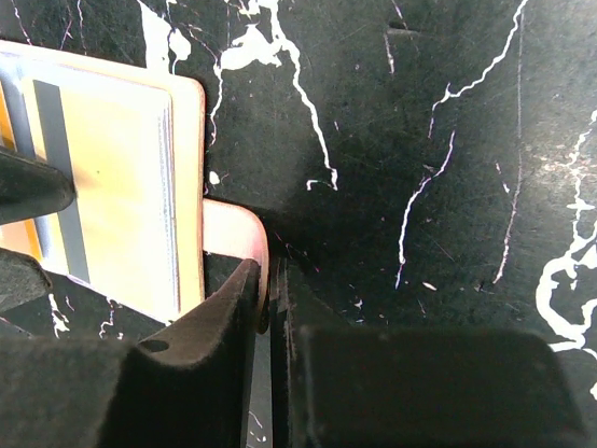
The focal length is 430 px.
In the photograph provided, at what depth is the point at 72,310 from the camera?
21.7cm

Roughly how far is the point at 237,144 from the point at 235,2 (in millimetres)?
41

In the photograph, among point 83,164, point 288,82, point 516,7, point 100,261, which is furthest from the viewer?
point 100,261

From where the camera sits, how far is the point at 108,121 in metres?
0.14

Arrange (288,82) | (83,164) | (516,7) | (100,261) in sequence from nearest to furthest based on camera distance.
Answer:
(516,7) < (288,82) < (83,164) < (100,261)

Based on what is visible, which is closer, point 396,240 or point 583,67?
point 583,67

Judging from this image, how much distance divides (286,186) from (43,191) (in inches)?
3.56

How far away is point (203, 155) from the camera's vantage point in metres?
0.14

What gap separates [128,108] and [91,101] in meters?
0.01

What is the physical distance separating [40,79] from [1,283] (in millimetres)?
74

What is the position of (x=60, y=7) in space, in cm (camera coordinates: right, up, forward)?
(-7.8, 7.1, 13.5)

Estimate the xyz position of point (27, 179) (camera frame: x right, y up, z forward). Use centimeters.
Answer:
(-9.7, 1.6, 14.8)

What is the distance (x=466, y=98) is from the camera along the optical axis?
0.11 m

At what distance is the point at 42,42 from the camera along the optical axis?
5.66 inches

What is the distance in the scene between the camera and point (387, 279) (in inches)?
5.51

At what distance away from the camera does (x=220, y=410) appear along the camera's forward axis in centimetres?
6.6

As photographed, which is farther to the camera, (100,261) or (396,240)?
(100,261)

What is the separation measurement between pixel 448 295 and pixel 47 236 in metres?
0.16

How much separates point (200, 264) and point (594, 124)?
12.8 cm

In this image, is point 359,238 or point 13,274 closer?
point 13,274

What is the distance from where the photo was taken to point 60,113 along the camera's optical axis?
144 mm

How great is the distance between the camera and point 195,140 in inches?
5.36

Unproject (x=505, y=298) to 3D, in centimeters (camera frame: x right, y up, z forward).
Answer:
(6.2, -2.3, 12.8)
